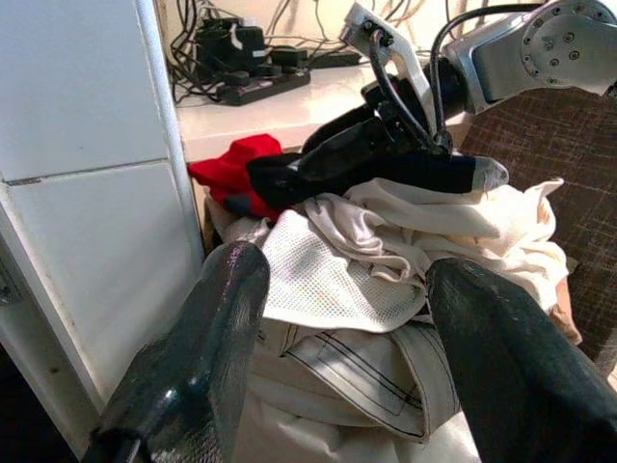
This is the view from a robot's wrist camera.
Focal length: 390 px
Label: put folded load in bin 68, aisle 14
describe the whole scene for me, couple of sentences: A heap of pale cloth with some red and dark pieces sits between a white panelled surface on the left and a brown woven-looking surface on the right. A second robot arm with a black end reaches over the heap, and black adapters and tangled cables lie on a white surface behind it.
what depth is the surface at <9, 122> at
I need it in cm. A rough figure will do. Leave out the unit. 27
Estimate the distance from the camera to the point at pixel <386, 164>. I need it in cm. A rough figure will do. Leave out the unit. 33
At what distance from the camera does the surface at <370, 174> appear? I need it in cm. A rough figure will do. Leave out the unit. 33
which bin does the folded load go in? Bin 68
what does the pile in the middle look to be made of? Fabric
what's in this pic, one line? A wrist-camera view of a pile of mostly white and cream fabric between two dark gripper fingers, with another robot arm reaching in from the upper right.
